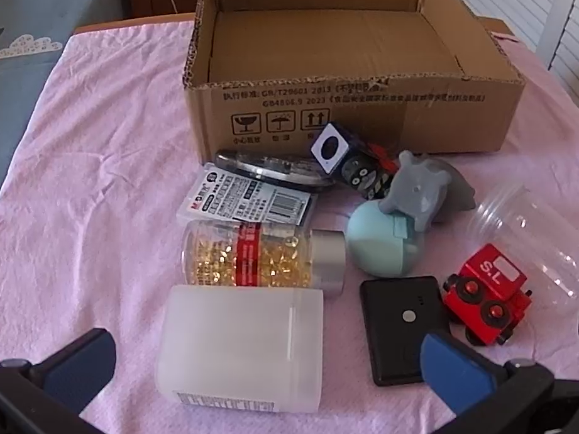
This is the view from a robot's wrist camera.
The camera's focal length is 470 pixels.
Looking through the camera, which side of the red toy train does the black cube at x=334, y=150 not sit on, left or right? right
To pass between the capsule bottle at x=255, y=253 and the red toy train without going around either, which side of the capsule bottle at x=255, y=253 should the fingers skim past, left or right? right
Suppose the gripper picks items starting from the bottom of the frame and working up. Which of the black cube at x=334, y=150 or the red toy train does it pick second? the black cube
